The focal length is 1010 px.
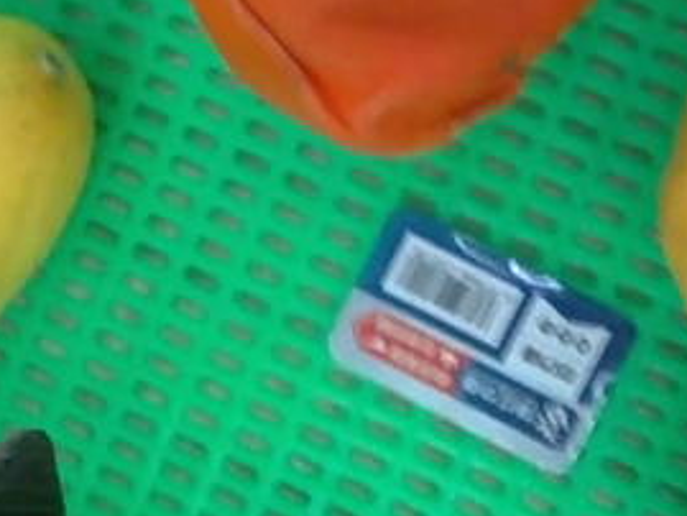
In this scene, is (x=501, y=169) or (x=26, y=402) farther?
(x=26, y=402)

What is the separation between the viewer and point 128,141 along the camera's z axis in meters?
0.212

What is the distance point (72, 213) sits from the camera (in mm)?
201

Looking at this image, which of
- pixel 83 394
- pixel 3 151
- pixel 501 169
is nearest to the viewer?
pixel 3 151

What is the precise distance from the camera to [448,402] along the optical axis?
20.6 centimetres

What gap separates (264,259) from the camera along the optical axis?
21.0 cm

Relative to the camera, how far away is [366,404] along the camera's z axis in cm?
21.0

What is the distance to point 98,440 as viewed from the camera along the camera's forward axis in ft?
0.722

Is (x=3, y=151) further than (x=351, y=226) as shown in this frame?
No

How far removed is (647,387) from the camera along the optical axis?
20.0cm

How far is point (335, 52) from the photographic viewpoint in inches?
5.65

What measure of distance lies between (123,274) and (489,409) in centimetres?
8.1

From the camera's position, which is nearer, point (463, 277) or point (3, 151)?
point (3, 151)

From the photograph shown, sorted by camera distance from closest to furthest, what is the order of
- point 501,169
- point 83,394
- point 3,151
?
point 3,151, point 501,169, point 83,394

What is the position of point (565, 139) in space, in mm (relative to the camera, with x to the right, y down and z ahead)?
(44, -23, 195)

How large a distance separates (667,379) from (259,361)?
0.083 metres

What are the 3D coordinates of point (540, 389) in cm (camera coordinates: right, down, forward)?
(3.9, 2.6, 20.2)

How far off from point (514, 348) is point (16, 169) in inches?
3.91

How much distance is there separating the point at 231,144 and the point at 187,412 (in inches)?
2.23

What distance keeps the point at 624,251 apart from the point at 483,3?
0.076 meters

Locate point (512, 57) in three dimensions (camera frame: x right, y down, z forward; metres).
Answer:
(0.025, -0.030, 0.145)

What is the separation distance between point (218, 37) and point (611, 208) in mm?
86

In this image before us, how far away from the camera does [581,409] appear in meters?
0.201
